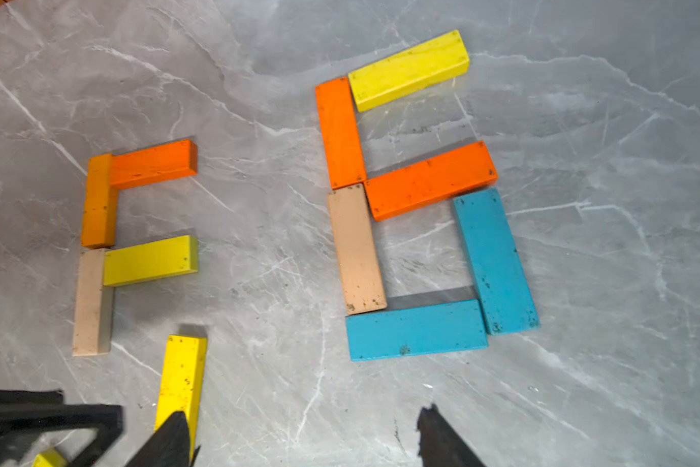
Operator: The yellow plank @ (x=181, y=380): left or right of the hand?
Robot: Left.
Operator: Which way, and how far, should the hand shift sideways to be centered on the yellow block @ (x=435, y=61)? Answer in metres.
Robot: Right by 0.101 m.
Operator: How far does the hand have to reach forward to get level with the tan plank @ (x=364, y=296)? Answer in metres.
Robot: 0.142 m.
Operator: Horizontal alignment with the tan plank @ (x=364, y=296) requires moving which way, left or right?
Robot: Right.
Operator: what depth is the yellow block @ (x=435, y=61) at
Answer in metres.
Robot: 0.272 m.
Operator: Approach-axis distance from fingertips to the yellow plank @ (x=181, y=380), please. Answer in metres.
Robot: 0.135 m.
Operator: In the wrist cam, what up/down offset separates the end effector's pointing axis from the yellow block @ (x=435, y=61)? Answer in metres.
Robot: Up by 0.082 m.
